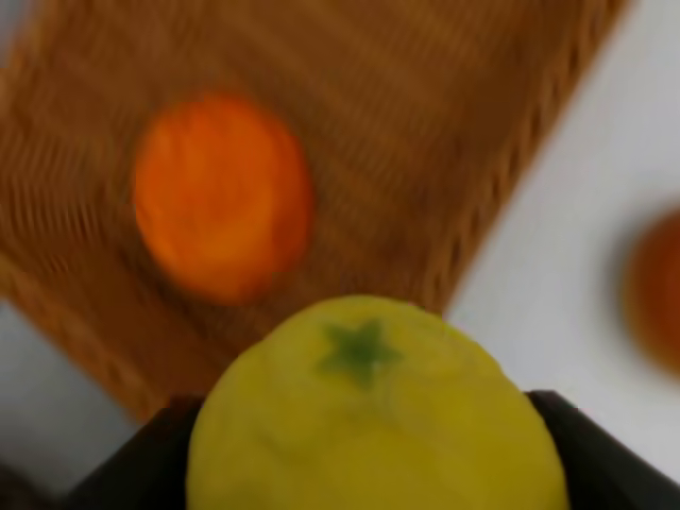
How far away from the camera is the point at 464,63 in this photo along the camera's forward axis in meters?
0.281

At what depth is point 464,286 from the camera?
292 millimetres

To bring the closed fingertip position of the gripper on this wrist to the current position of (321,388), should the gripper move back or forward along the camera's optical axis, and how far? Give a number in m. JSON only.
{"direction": "back", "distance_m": 0.037}

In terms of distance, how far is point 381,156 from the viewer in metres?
0.284

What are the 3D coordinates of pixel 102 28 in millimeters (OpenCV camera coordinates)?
(-108, -102, 288)

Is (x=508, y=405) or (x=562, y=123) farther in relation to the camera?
(x=562, y=123)

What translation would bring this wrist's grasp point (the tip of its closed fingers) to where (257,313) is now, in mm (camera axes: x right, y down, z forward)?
(-43, -6, 164)

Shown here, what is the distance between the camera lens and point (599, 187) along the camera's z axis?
285mm

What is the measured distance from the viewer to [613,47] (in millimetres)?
281

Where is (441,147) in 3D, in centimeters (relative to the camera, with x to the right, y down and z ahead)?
(4.2, -4.9, 28.2)

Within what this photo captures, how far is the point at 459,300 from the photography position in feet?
0.960

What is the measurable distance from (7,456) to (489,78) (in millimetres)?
275

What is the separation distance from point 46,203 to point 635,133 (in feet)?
0.851

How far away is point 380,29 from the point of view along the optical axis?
0.928ft

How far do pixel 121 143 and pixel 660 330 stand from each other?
0.245 m

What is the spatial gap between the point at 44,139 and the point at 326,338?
0.242 metres

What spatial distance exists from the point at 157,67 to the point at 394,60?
10.5 centimetres

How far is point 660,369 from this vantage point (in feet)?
0.924

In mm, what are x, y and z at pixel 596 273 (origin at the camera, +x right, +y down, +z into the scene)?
(111, 6, 286)

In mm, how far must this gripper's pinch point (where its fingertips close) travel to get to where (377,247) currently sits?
164

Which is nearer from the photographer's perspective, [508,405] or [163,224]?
[508,405]

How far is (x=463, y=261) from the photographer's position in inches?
9.59

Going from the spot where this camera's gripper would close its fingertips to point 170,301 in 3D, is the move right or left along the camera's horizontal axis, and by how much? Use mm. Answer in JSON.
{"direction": "left", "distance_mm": 82}

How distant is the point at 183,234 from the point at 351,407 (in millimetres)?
174

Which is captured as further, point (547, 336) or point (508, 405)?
point (547, 336)
